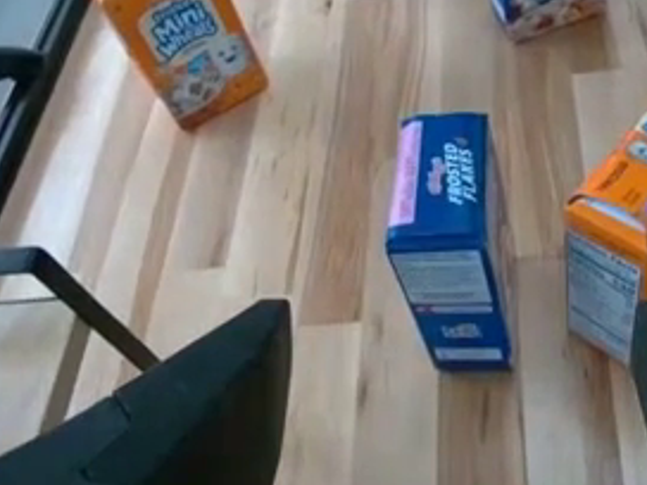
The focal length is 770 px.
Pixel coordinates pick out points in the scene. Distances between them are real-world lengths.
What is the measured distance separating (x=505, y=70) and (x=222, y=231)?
22.2 centimetres

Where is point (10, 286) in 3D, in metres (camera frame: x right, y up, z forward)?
(-0.207, -0.029, 0.540)

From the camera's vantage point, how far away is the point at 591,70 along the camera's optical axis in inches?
19.60

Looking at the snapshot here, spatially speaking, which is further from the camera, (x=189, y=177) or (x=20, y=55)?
(x=20, y=55)

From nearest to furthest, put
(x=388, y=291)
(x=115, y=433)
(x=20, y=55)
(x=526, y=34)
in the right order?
(x=115, y=433), (x=388, y=291), (x=526, y=34), (x=20, y=55)

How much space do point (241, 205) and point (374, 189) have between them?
91mm

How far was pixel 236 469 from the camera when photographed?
0.083 metres

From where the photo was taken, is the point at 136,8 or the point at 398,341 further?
the point at 136,8

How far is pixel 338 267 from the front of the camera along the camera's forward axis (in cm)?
46.9

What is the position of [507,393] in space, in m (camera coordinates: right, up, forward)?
(0.096, -0.078, 0.393)

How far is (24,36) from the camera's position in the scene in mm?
2357

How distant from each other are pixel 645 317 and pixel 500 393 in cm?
30.7

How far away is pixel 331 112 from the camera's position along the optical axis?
1.786 feet

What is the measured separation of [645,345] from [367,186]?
40.3 centimetres

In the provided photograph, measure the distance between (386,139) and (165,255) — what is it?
6.46 inches

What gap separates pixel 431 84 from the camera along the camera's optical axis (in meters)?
0.533

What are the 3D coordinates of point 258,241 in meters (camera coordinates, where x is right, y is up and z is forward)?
(-0.040, 0.001, 0.499)

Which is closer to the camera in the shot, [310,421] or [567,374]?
[567,374]

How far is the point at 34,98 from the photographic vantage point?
63.5cm

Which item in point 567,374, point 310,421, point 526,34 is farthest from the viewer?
point 526,34

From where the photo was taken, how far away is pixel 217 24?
52.8 centimetres

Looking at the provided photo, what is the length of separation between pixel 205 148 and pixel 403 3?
0.624ft

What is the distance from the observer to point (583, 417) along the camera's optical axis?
1.229 feet
